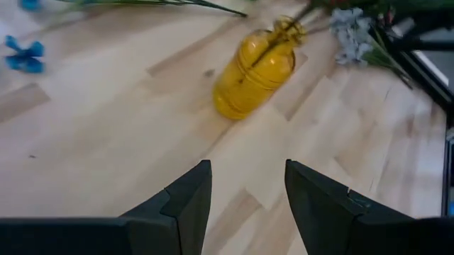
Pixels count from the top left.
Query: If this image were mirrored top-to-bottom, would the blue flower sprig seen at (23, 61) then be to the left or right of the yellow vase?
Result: Left.
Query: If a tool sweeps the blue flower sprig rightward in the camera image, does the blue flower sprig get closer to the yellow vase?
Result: Yes.
